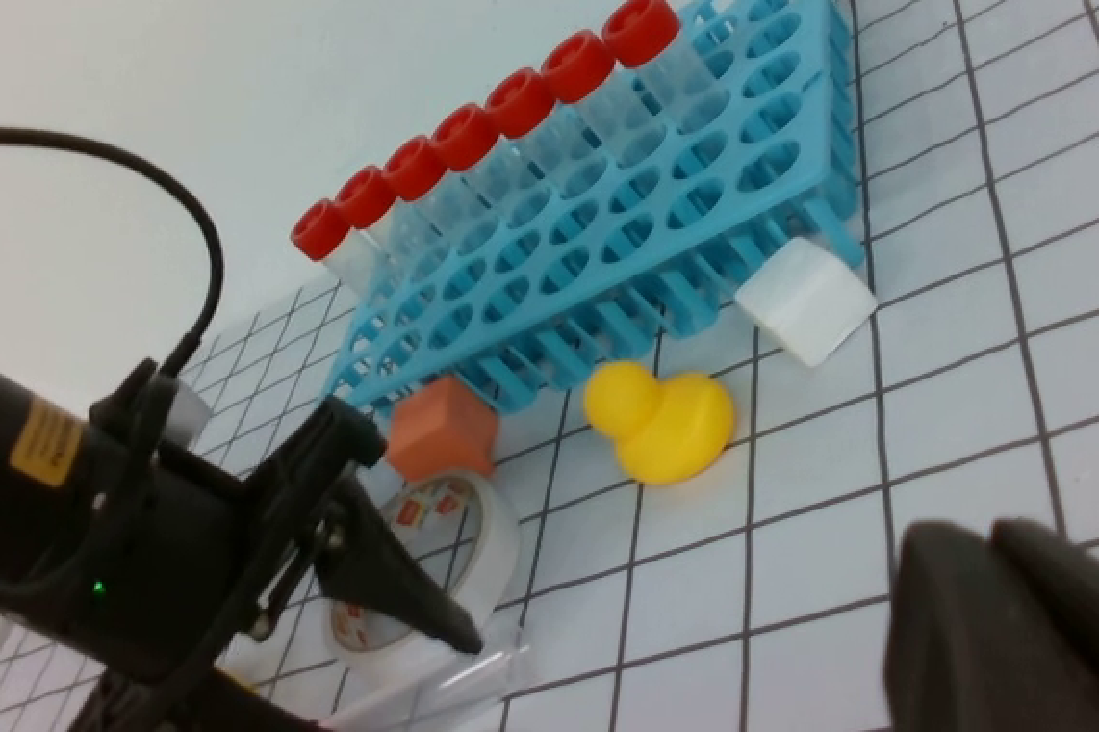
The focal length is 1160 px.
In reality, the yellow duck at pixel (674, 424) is 4.9 cm wide.
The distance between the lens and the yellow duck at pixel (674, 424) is 39.4 cm.
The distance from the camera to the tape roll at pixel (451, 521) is 46.5 cm.
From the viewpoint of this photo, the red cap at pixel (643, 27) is 43.8 cm away.
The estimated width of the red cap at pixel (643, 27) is 2.7 cm.
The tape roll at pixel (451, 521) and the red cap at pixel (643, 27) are 20.7 cm apart.
